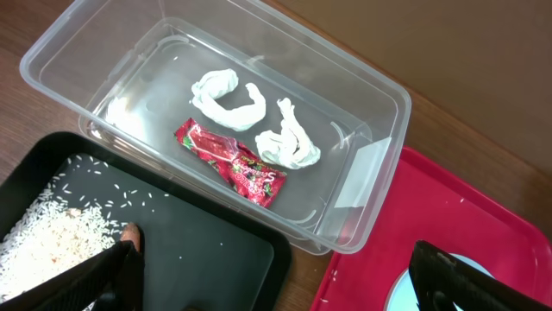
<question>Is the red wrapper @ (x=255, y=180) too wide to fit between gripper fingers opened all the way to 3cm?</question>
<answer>yes</answer>
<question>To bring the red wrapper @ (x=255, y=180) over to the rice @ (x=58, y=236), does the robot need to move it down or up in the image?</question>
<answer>down</answer>
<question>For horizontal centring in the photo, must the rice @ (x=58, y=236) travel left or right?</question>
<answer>right</answer>
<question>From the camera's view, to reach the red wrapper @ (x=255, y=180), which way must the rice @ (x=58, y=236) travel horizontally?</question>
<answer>right</answer>
